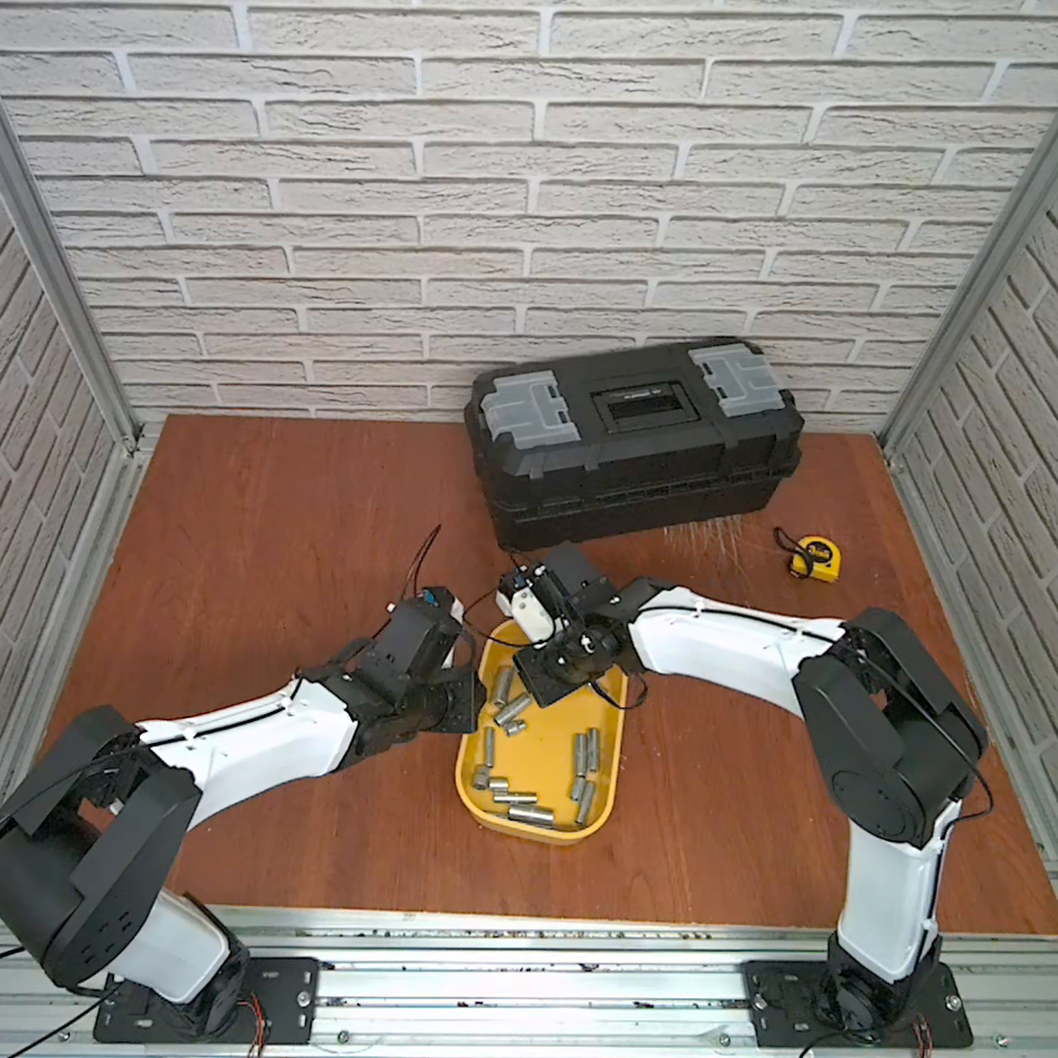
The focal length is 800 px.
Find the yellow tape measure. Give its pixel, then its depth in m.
(814, 557), 1.060 m
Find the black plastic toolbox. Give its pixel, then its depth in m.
(585, 451), 0.974 m
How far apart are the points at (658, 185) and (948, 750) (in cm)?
71.2
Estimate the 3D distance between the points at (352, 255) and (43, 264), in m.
0.385
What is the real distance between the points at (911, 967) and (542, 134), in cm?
88.4
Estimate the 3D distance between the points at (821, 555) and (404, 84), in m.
0.771
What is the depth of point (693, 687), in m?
0.967
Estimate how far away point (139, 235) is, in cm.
101.7
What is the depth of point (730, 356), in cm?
108.5
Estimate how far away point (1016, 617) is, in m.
0.995
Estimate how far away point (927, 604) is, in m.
1.049
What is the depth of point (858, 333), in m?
1.137
